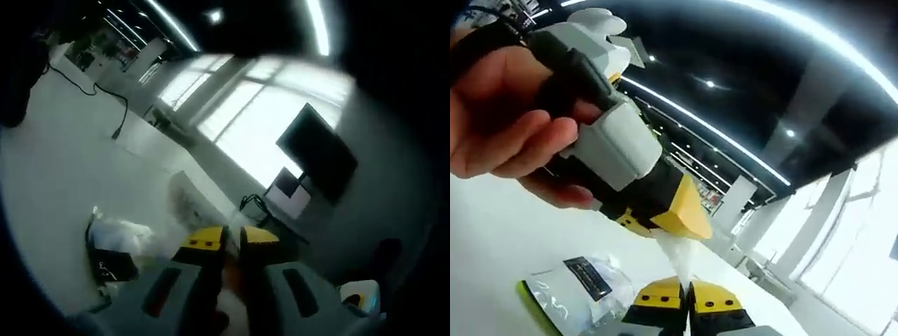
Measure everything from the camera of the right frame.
[request] For this image, determine the depth of pixel (581, 251).
[a] 1.452 m [b] 0.423 m [c] 0.229 m [d] 0.784 m
[reply] [c] 0.229 m
[request] For this image, determine the depth of pixel (597, 312).
[a] 0.181 m [b] 0.128 m [c] 0.256 m
[reply] [b] 0.128 m
[request] For this image, determine the depth of pixel (725, 303).
[a] 0.067 m [b] 0.124 m
[reply] [a] 0.067 m
[request] For this image, determine the depth of pixel (717, 187).
[a] 13.061 m [b] 8.469 m [c] 5.491 m
[reply] [c] 5.491 m
[request] For this image, determine the depth of pixel (833, 273).
[a] 0.235 m [b] 2.233 m [c] 0.498 m [d] 1.054 m
[reply] [d] 1.054 m
